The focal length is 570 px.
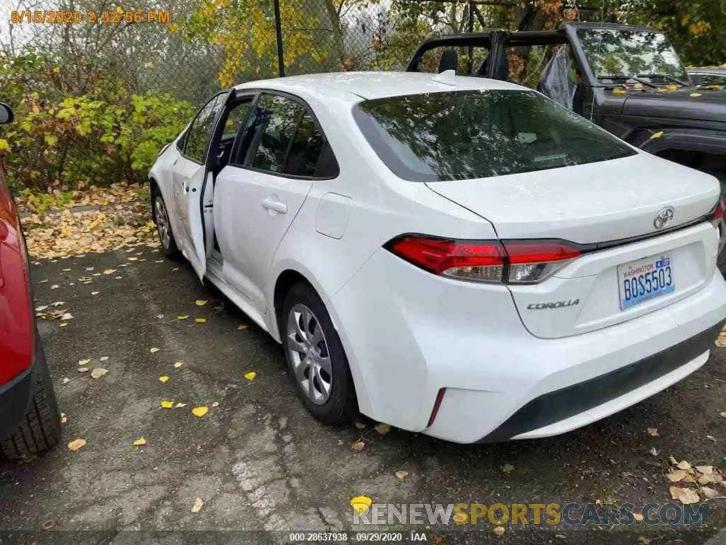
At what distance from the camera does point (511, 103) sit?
301 centimetres

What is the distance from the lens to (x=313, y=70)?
891 cm

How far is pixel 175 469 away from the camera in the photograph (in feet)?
8.50

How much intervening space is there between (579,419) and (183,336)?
8.69ft

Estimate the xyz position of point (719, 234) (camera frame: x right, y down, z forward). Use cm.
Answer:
(158, -17, 255)

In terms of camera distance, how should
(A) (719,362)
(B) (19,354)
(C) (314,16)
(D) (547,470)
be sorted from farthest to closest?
(C) (314,16) > (A) (719,362) > (D) (547,470) > (B) (19,354)

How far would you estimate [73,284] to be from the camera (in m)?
4.88

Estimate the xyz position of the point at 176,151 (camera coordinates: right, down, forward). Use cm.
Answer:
(-153, -99, 470)

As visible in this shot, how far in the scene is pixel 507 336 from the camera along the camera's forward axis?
2.01 meters

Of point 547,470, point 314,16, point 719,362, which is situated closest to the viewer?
point 547,470

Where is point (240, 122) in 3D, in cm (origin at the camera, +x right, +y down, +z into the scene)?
(-77, -94, 359)

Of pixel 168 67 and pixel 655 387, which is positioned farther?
pixel 168 67

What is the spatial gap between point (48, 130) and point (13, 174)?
2.63 ft

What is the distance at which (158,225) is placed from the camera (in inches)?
214

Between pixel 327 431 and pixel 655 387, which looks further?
pixel 327 431

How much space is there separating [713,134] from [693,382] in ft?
5.50

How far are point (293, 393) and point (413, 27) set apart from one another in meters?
8.00

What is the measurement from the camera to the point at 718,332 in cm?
256

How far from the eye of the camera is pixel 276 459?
8.64ft

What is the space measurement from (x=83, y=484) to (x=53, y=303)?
2396 millimetres

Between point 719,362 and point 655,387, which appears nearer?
point 655,387

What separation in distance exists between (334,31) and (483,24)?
2592mm

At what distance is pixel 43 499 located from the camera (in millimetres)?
2447
